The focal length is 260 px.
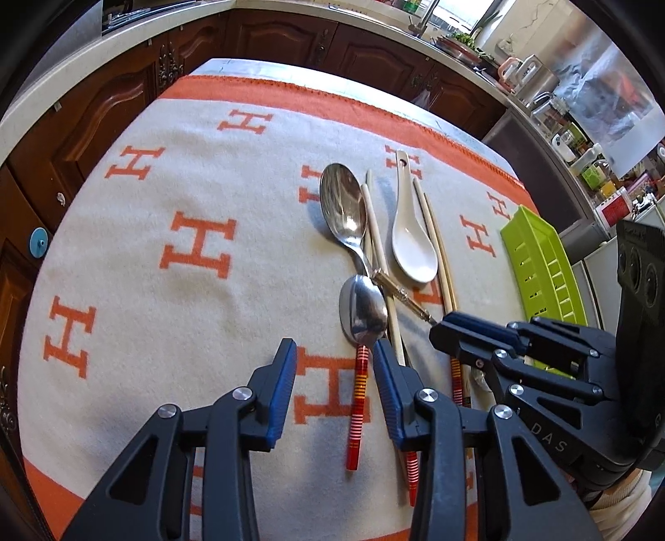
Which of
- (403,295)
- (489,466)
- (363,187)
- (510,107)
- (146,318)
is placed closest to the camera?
(489,466)

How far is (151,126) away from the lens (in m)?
0.173

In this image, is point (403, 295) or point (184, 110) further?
point (184, 110)

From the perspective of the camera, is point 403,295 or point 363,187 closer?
point 403,295

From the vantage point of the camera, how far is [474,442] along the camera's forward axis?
63 mm

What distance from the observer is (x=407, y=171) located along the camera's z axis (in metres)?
0.210

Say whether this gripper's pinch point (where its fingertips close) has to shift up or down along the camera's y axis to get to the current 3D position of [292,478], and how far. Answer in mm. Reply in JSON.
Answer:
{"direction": "down", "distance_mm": 71}

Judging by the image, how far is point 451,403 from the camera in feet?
0.239

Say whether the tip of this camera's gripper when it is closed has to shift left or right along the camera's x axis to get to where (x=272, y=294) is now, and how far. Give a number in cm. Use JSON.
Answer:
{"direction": "left", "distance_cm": 3.5}

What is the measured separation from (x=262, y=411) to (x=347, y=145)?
247 mm

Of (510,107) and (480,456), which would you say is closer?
(480,456)

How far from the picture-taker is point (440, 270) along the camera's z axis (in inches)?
7.79

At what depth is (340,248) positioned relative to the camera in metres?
0.178

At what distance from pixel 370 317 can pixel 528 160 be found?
3.095 ft

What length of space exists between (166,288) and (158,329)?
0.082 ft

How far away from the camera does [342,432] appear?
5.01 inches

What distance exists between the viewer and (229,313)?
0.446 feet

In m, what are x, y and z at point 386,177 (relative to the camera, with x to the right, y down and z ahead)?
(0.054, -0.103, 0.232)

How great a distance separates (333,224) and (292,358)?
0.097m

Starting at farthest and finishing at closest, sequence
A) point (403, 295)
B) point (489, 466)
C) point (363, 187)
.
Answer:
point (363, 187) → point (403, 295) → point (489, 466)

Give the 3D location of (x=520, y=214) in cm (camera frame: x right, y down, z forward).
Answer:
(22.5, -8.1, 23.6)

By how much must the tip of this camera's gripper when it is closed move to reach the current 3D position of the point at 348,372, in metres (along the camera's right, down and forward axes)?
(0.010, 0.018, 0.013)

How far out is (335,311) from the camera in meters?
0.157

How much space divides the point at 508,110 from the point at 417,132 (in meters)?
0.853

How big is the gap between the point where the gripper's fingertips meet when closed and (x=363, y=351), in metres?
0.027

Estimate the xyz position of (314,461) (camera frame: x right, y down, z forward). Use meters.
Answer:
(-0.009, 0.098, 0.115)

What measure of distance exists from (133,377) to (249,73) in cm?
39.6
